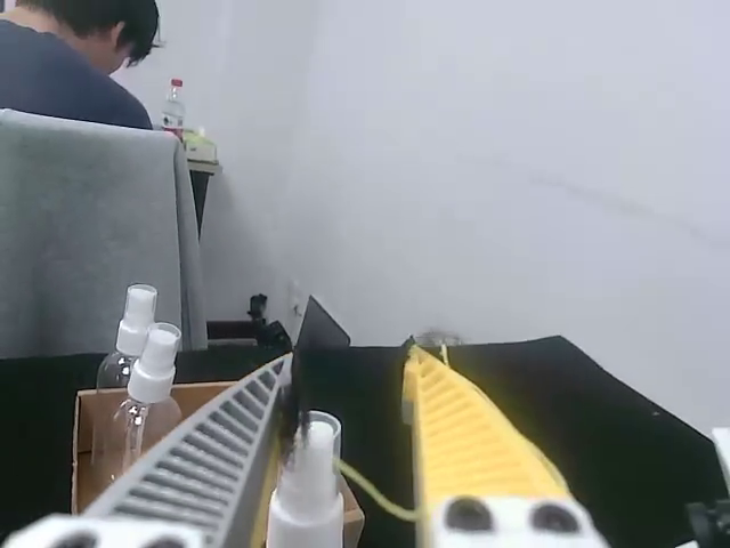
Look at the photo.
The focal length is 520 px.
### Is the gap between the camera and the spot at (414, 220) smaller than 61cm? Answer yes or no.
no

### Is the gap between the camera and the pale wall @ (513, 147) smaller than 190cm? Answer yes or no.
yes

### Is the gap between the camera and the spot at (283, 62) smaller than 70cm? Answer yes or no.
no

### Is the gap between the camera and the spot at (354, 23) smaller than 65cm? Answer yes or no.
no

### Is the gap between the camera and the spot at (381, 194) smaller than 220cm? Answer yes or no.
yes

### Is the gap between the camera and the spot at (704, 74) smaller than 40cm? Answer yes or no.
no

